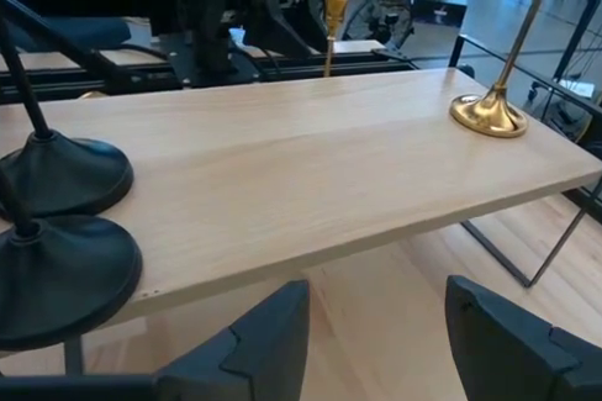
Could you tell me how far to the left or right the gold candle stick holder located at (334,20) is from the fingers (metres)?

Left 0.021 meters

What's the z-distance of the black holder located at (46,279) from the camera (metres)?

0.155 meters

Is the black holder located at (46,279) leftward or rightward of the gripper?

Left

Please tell me how far I should go up or down in the gripper frame to center on the gold candle stick holder located at (334,20). (Unit: metres)

Up 0.111 meters

